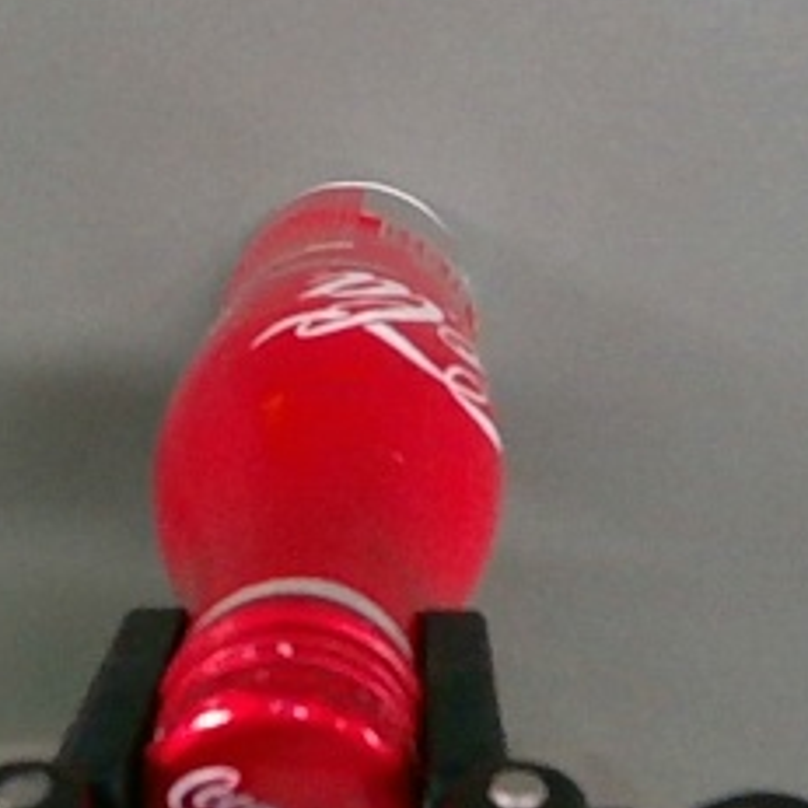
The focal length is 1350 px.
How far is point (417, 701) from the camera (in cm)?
12.7
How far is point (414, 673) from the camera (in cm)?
13.2
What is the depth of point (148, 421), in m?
0.310
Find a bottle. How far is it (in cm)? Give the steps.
Pixel: (327, 484)
Endpoints: (166, 556), (481, 567)
Size in the image = √((481 - 166)² + (567 - 556)²) = 315 px
Physical size ≈ 3.8 cm
Distance from the camera = focal length × physical size / size in the image = 1350 × 3.8 / 315 = 16.3 cm
